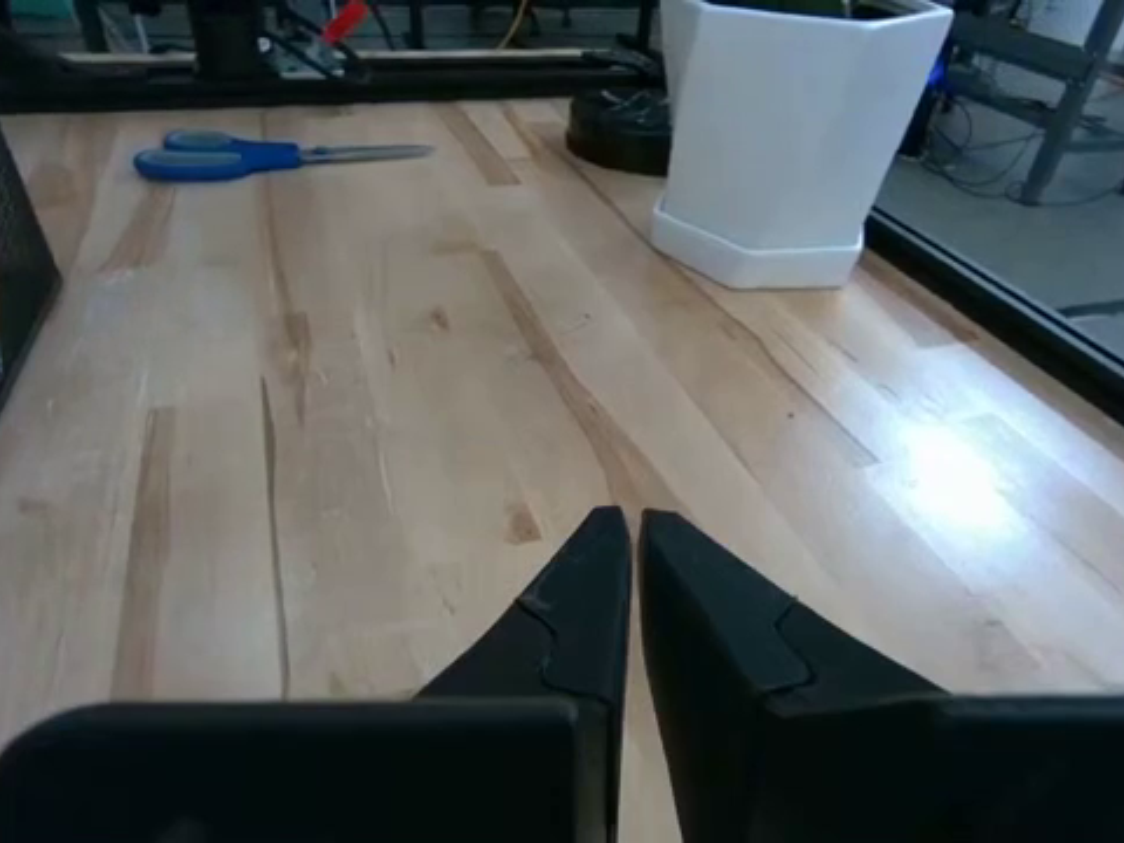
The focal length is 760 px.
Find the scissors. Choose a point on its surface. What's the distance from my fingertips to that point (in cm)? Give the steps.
Where the fingertips would meet: pixel (648, 547), depth ~ 10.9 cm
Scissors: pixel (200, 155), depth ~ 49.6 cm
Forward = object depth - fingertip depth = 49.6 - 10.9 = 38.7 cm
Right of the fingertips ~ -25.6 cm
Down from the fingertips ~ -19.0 cm
Total distance = sqrt(forward**2 + right**2 + down**2) = sqrt(38.7**2 + (-25.6)**2 + (-19.0)**2) = 50.1 cm
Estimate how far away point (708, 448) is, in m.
0.304
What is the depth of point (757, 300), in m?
0.407
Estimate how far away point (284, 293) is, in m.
0.381
